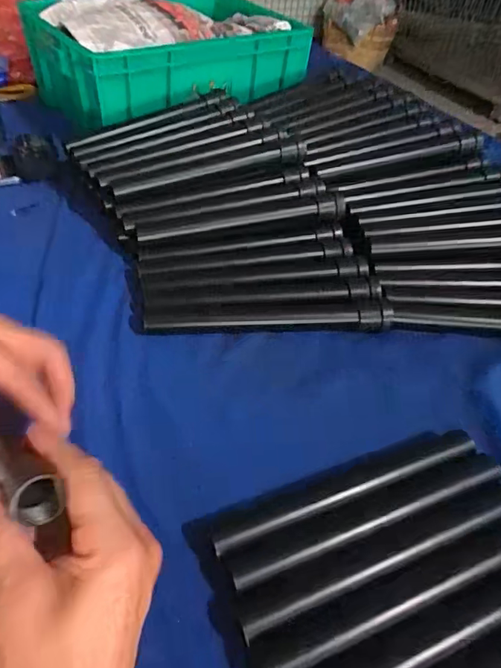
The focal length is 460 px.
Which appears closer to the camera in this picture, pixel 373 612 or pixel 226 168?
pixel 373 612

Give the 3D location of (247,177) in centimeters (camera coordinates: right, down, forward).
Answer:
(-0.4, -19.4, 56.1)

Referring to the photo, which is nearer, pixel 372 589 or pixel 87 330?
pixel 372 589

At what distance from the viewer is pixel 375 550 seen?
1.018 feet

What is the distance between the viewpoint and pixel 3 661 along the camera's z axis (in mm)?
194

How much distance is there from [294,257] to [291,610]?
35.2 centimetres

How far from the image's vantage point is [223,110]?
2.055 ft

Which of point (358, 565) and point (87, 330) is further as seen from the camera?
point (87, 330)

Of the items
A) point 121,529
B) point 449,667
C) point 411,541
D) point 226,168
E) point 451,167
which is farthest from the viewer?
point 451,167

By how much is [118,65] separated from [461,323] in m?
0.535

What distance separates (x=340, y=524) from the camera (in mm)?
321

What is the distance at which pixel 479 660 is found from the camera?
0.271 m

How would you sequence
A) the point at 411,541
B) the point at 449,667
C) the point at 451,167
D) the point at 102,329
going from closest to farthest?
the point at 449,667, the point at 411,541, the point at 102,329, the point at 451,167

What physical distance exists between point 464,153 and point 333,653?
0.611 m

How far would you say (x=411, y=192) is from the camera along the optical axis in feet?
1.953

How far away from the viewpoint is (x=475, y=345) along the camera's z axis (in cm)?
46.5

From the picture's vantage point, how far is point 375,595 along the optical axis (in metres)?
0.291

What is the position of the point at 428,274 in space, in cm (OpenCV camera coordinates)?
(20.3, -6.8, 52.2)

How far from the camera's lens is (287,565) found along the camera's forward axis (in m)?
0.300

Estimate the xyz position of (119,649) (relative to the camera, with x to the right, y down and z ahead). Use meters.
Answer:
(-0.059, 0.142, 0.207)

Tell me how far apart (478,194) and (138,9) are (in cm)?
57.5

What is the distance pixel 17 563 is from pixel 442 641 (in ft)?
0.796

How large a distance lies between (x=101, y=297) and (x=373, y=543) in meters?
0.353
